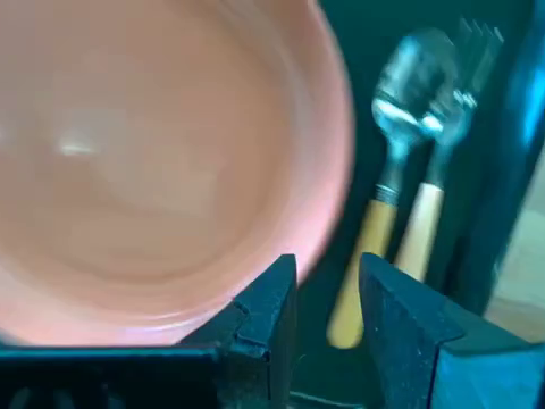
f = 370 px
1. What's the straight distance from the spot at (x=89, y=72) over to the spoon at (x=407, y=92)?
18.5 cm
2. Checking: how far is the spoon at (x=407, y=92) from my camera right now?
21.3 cm
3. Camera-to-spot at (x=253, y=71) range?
21.1 cm
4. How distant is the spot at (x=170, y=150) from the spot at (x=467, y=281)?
19.6 cm
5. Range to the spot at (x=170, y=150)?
22.2 cm
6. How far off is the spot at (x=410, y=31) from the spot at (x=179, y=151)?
15.4 cm
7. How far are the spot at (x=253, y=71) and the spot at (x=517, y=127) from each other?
15.7 cm
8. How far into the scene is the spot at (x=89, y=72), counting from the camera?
21.7 cm
